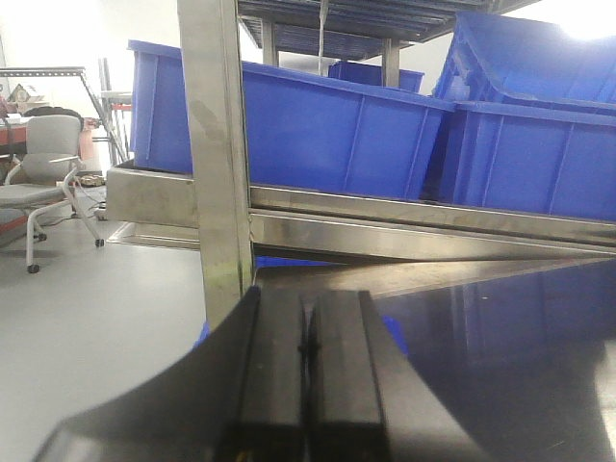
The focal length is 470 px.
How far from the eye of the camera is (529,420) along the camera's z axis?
330mm

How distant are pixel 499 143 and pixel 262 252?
361mm

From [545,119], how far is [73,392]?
1721 mm

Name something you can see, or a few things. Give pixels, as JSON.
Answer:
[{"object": "office chair", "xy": [43, 168]}]

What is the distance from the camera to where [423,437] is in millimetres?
65

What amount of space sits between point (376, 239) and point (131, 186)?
1.089ft

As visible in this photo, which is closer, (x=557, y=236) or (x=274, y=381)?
(x=274, y=381)

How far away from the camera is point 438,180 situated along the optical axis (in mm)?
767

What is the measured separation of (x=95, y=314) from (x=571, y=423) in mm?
2260

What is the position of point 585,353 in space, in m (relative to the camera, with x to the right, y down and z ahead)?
(0.248, 0.124, 0.410)

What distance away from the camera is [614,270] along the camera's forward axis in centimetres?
58.8

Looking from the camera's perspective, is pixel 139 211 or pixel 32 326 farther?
pixel 32 326

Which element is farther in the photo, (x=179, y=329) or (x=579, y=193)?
(x=179, y=329)

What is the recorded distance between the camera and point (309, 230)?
2.006 feet

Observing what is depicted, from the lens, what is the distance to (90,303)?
2.384 meters

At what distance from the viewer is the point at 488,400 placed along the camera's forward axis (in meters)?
0.351

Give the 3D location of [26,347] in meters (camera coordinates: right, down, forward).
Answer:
(-1.087, 0.560, 1.940)

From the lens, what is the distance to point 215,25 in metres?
0.530
